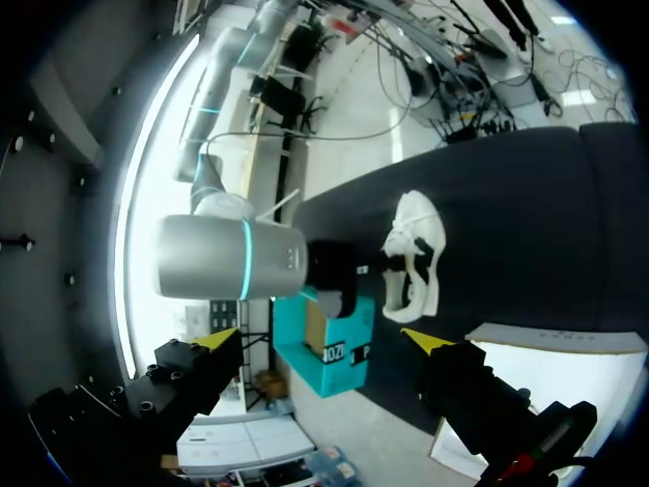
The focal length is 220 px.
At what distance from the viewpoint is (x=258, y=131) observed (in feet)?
8.73

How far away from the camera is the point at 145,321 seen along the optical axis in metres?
2.27

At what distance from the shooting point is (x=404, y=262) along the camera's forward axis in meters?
0.41

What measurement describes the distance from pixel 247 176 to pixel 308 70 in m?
2.67

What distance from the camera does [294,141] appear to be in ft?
11.09

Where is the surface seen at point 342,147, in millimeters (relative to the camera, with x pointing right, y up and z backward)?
(196, 1029, -2189)

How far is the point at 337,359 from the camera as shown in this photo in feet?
1.69

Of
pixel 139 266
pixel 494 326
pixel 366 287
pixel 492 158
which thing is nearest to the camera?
pixel 494 326

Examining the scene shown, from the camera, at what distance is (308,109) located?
105.81 inches

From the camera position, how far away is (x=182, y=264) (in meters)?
0.18

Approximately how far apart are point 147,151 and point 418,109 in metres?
3.45

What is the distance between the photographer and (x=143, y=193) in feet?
7.46

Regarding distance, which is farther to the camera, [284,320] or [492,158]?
[284,320]

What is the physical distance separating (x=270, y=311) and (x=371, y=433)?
2.47 meters

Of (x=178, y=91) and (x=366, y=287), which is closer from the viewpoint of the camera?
(x=366, y=287)

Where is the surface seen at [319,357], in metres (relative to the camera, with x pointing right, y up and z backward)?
(-0.017, -0.430, -0.744)

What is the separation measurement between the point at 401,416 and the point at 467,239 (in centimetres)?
48.4

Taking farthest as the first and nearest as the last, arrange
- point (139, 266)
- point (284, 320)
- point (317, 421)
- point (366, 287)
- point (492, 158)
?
point (139, 266) → point (317, 421) → point (284, 320) → point (366, 287) → point (492, 158)

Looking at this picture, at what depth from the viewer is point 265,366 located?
3.24 meters

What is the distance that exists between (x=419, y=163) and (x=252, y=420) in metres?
3.64

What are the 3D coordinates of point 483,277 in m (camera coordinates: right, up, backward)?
(0.308, -0.062, -0.338)

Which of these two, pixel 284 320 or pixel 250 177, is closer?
pixel 284 320

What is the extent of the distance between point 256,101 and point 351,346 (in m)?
3.51
